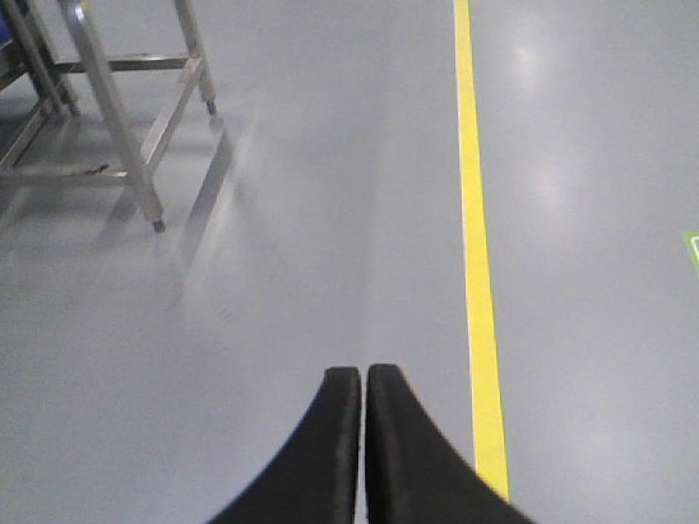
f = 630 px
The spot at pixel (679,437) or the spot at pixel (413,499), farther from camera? The spot at pixel (679,437).
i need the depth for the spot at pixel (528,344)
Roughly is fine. 1.3 m.
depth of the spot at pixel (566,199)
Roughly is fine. 1.6 m.
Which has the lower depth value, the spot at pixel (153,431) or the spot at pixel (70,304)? The spot at pixel (153,431).
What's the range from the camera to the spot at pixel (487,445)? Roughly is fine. 1.2 m.
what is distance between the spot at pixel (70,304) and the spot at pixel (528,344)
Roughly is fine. 1.1 m.
